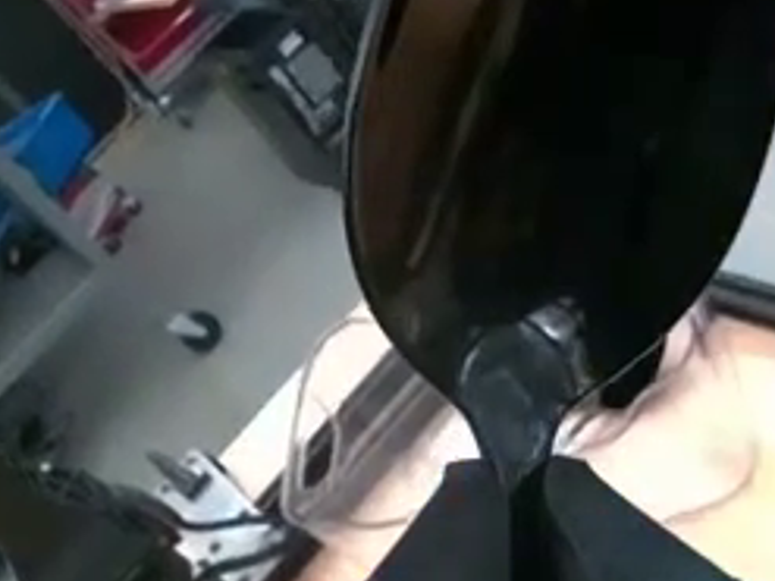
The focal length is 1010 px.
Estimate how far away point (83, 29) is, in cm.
393.2
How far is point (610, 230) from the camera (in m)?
0.114
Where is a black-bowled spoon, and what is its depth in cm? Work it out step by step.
Location: (578, 36)
Edge pixels: (362, 63), (761, 163)
Size in the image = sqrt((761 - 362)^2 + (163 - 63)^2) = 411 px
Physical size ≈ 4.7 cm
Depth = focal length * physical size / size in the image = 1010 * 4.7 / 411 = 11.5 cm
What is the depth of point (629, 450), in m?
0.596
